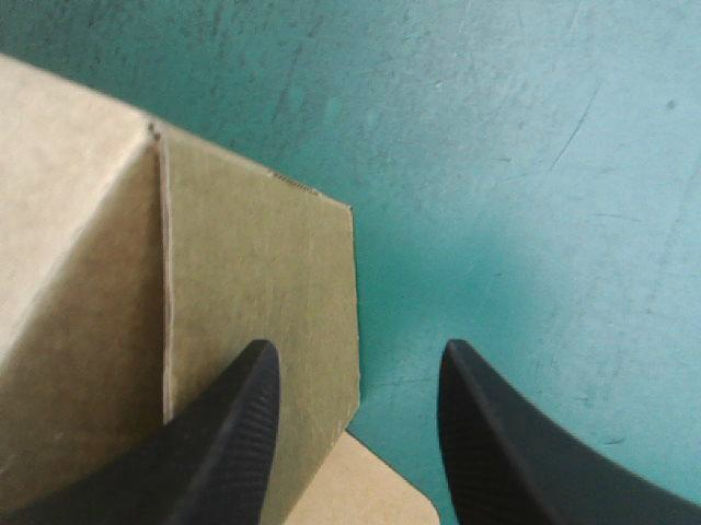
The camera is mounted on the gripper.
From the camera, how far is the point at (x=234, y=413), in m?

0.087 metres

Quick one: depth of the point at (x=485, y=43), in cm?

25.9 centimetres

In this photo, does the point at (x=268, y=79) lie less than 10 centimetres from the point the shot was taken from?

nope

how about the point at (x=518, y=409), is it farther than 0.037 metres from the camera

yep

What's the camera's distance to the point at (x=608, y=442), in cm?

25.1 centimetres

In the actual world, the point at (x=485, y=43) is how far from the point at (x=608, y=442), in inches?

7.7 inches

